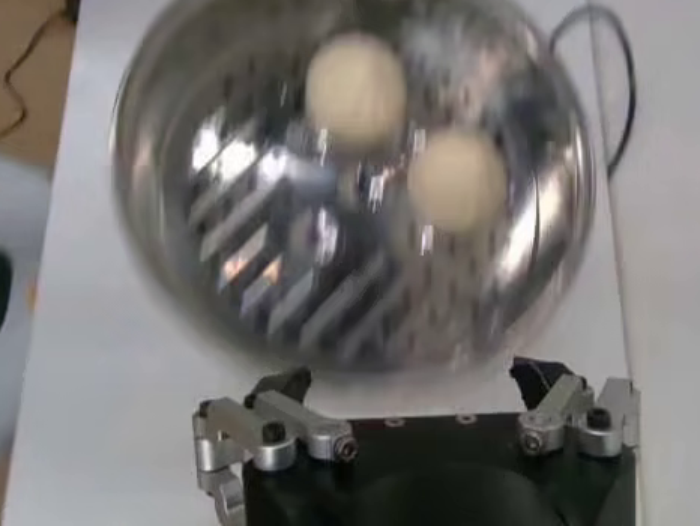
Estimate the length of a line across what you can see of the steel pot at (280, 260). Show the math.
Actual size ≈ 29.4 cm
Edge pixels: (114, 175), (592, 175)
Size in the image = 592 - 114 = 478 px
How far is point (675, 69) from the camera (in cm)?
63.7
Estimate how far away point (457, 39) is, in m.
0.389
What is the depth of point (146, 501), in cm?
42.9
